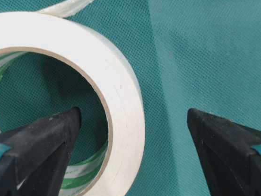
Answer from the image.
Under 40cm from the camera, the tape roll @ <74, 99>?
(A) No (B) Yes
B

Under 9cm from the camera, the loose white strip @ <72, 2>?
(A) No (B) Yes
A

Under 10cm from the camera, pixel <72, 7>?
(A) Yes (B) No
B

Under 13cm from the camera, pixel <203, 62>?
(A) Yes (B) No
B

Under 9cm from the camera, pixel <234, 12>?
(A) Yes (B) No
B

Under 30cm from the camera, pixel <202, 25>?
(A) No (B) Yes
B

